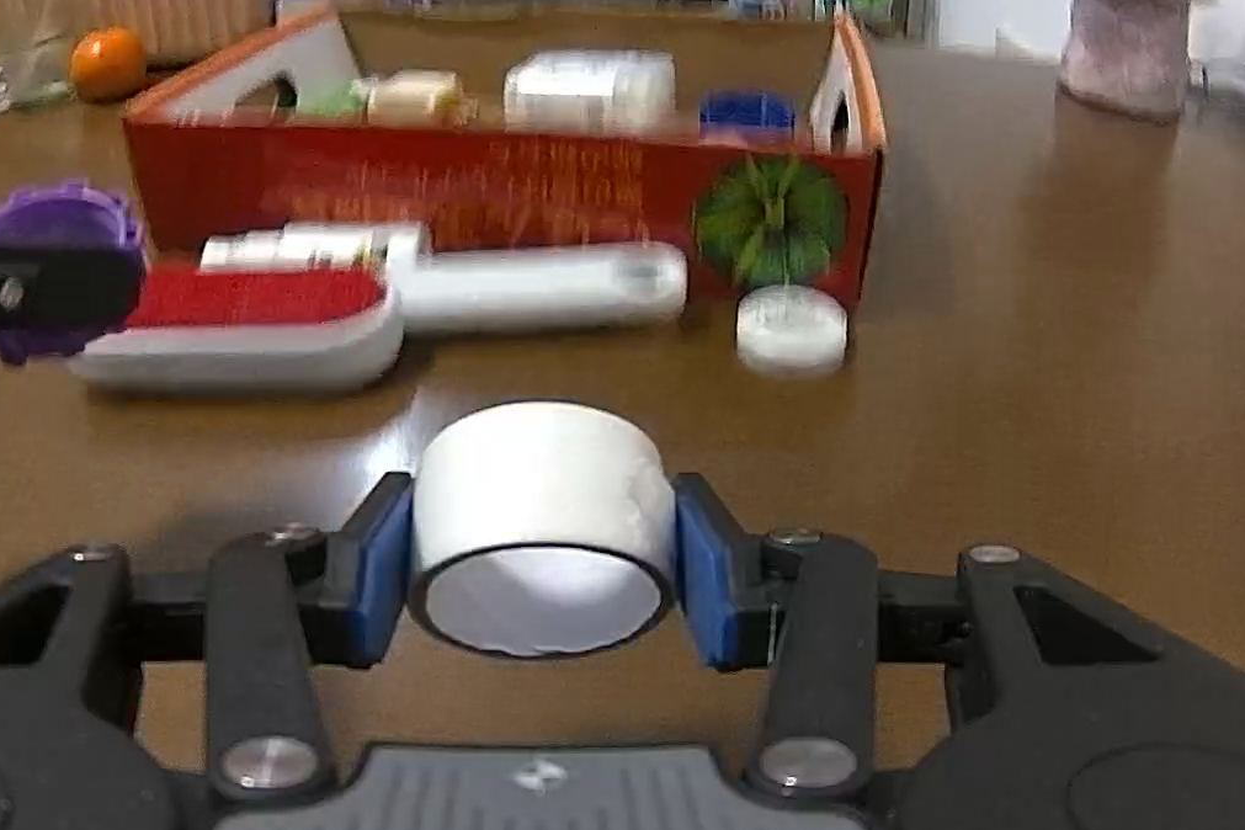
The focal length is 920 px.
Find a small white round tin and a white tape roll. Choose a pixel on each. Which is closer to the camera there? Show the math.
Small white round tin: at (791, 333), depth: about 31.5 cm
White tape roll: at (542, 530), depth: about 11.0 cm
Depths: 11.0 < 31.5
Closer: white tape roll
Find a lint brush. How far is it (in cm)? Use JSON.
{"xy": [259, 320], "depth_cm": 30.0}
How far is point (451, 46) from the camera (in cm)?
55.9
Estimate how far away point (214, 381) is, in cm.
30.2
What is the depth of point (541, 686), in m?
0.200
